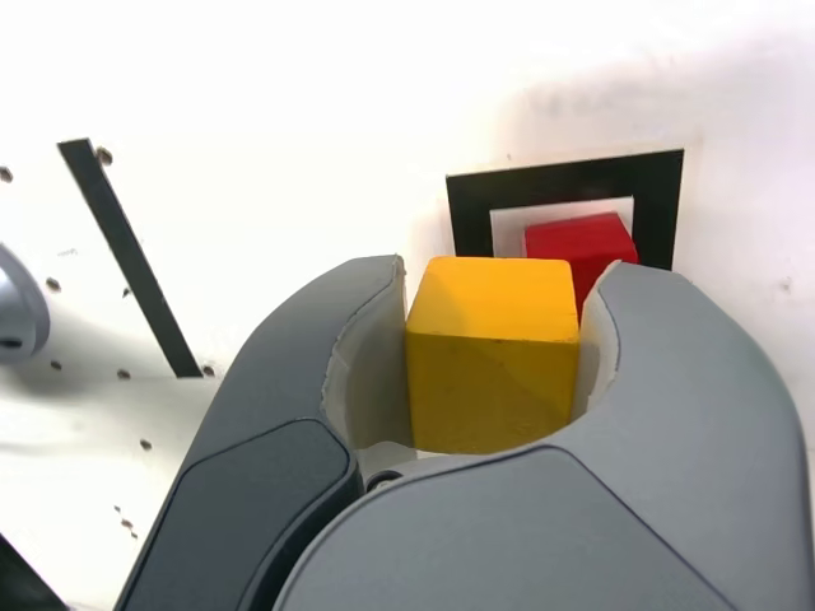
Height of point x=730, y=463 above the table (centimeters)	17
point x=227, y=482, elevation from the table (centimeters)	18
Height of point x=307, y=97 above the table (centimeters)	0
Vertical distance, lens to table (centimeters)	22
